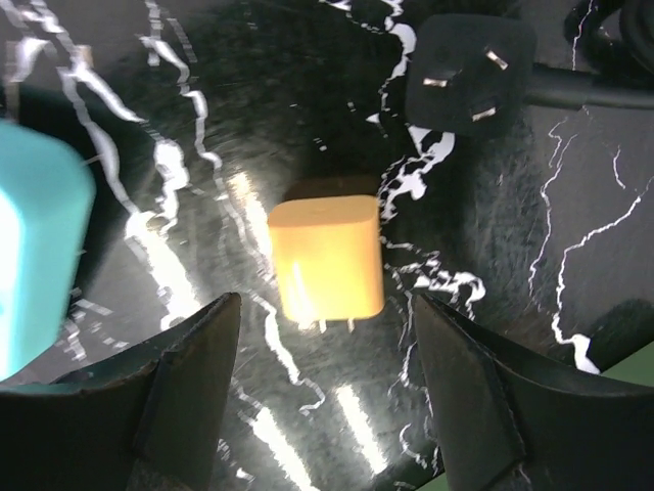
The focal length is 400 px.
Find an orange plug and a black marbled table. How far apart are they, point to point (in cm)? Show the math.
Orange plug: at (325, 261), depth: about 14.7 cm
Black marbled table: at (205, 123), depth: about 15.5 cm
Difference in the image plane: about 7.1 cm
Depth difference = 15.5 - 14.7 = 0.8 cm
Distance = sqrt(difference in the image plane^2 + depth difference^2) = sqrt(7.1^2 + 0.8^2) = 7.1 cm
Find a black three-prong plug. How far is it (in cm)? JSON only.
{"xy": [470, 72], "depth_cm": 12.0}
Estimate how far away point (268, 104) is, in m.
0.15
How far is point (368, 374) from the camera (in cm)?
21.0
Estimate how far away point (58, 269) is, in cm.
16.3
